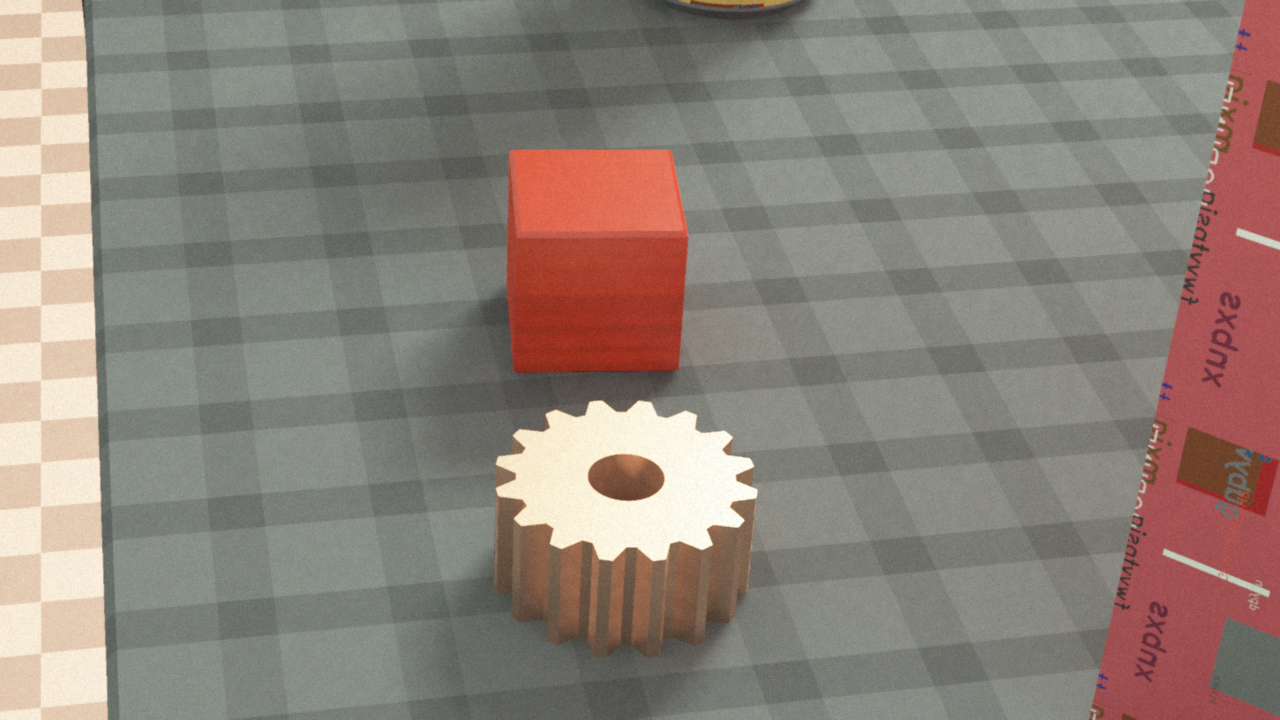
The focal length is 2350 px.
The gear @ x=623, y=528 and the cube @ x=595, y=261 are 0.07m apart.
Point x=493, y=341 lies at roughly 0.47m from the camera.
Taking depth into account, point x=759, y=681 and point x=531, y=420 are 0.08m apart.
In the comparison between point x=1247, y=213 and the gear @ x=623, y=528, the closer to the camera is point x=1247, y=213.
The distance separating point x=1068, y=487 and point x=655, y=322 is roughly 0.08m.
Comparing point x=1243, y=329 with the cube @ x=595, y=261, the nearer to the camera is point x=1243, y=329.
